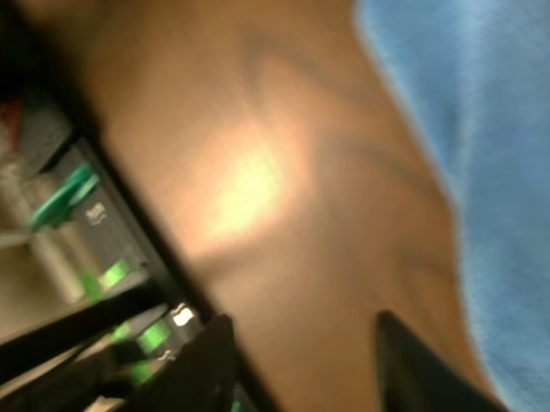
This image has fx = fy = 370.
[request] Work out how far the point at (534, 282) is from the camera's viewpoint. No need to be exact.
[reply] ~8 in
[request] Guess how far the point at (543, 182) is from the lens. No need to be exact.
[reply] ~8 in
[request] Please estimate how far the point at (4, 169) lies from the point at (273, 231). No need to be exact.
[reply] ~10 in
